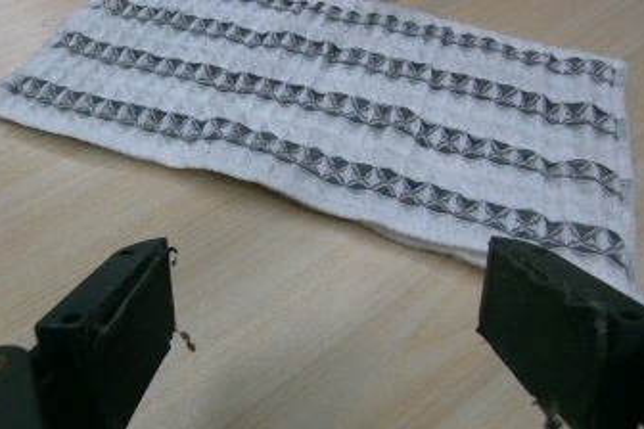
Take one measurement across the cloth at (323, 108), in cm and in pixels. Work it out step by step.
Real size: about 28.4 cm
Endpoints: (46, 42), (632, 182)
Size in the image = sqrt((632 - 46)^2 + (182 - 42)^2) = 602 px
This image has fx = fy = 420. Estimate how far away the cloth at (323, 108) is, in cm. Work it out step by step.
Depth = focal length * real size / size in the image = 420 * 28.4 / 602 = 19.8 cm
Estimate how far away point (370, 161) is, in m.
0.173
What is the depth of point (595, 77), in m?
0.201
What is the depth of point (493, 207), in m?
0.161
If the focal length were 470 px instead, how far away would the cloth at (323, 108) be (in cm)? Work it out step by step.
Depth = focal length * real size / size in the image = 470 * 28.4 / 602 = 22.2 cm
